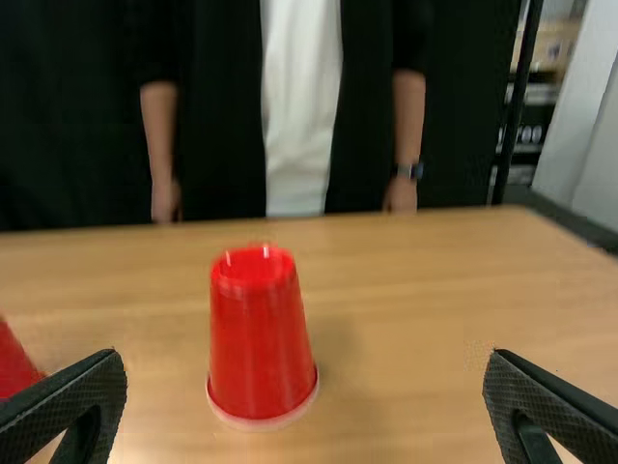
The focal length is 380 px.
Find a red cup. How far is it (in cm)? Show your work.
Position in the image: (263, 381)
Opposite edges: (247, 248), (267, 428)
Size in pixels = √((267 − 247)² + (428 − 248)²) = 181 px
Physical size ≈ 13.7 cm
Distance from the camera = focal length × physical size ÷ size in pixels = 380 × 13.7 ÷ 181 = 28.8 cm
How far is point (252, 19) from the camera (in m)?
0.55
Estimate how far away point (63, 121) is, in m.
0.67
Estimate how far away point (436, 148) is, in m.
0.97
